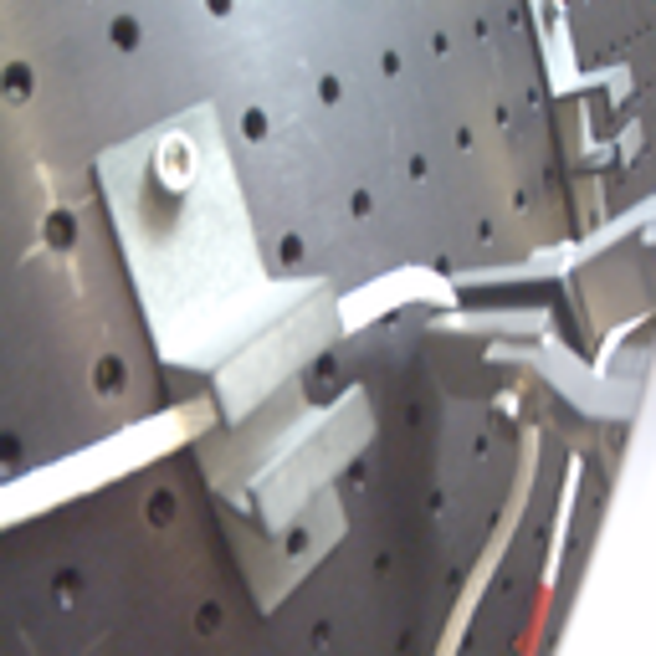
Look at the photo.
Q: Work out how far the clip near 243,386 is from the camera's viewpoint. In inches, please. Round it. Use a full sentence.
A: The clip near 243,386 sits 4 inches from the camera.
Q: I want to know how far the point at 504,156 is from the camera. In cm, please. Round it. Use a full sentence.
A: The range from the camera to the point at 504,156 is 19 centimetres.
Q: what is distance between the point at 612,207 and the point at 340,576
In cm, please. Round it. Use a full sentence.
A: A string stretched from the point at 612,207 to the point at 340,576 would measure 20 centimetres.
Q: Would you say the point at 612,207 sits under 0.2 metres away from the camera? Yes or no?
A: No.
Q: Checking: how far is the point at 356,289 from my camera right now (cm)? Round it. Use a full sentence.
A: The distance between the lens and the point at 356,289 is 14 centimetres.
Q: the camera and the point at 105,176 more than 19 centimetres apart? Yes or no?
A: No.
